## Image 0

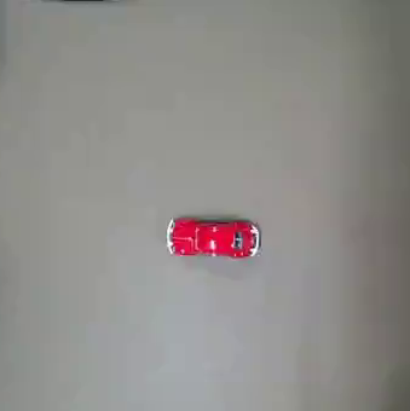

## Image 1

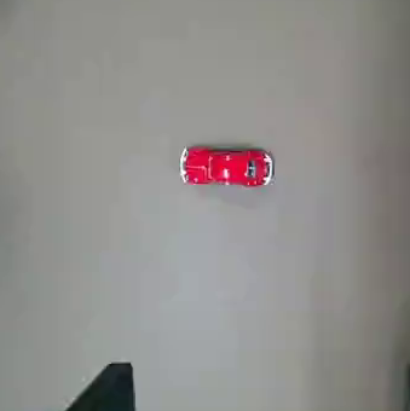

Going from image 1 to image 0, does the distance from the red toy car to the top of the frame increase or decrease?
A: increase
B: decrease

A

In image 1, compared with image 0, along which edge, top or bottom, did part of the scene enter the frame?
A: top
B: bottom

B

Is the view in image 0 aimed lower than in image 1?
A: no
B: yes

A

